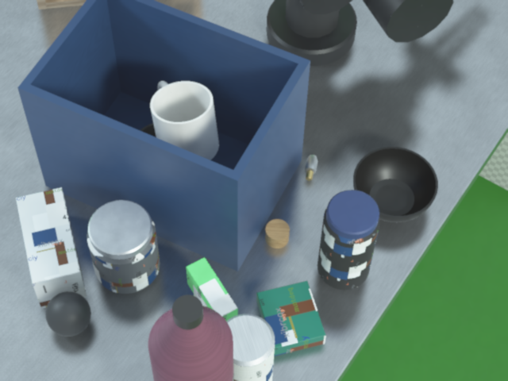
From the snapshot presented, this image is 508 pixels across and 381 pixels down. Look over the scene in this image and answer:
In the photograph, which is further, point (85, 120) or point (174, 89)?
point (174, 89)

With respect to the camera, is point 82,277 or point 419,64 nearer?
point 82,277

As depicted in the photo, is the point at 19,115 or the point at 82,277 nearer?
the point at 82,277

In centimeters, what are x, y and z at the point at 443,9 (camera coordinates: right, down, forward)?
(26.1, -24.9, 144.3)

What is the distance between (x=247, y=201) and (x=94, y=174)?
0.22 metres

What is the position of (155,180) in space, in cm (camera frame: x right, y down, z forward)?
(-12.1, -1.2, 129.5)

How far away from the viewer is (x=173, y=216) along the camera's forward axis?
4.428ft

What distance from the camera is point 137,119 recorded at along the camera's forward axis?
151.8cm

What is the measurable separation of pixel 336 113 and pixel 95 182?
1.243ft

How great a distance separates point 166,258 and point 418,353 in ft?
3.09

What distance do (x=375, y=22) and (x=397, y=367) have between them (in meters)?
0.83

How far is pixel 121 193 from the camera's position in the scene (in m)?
1.37

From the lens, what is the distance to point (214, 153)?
4.501 ft

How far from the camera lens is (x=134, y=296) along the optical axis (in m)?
1.37

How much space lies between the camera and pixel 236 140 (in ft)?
4.92

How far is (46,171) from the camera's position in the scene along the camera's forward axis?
1.42 metres

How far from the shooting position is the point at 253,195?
130.4cm
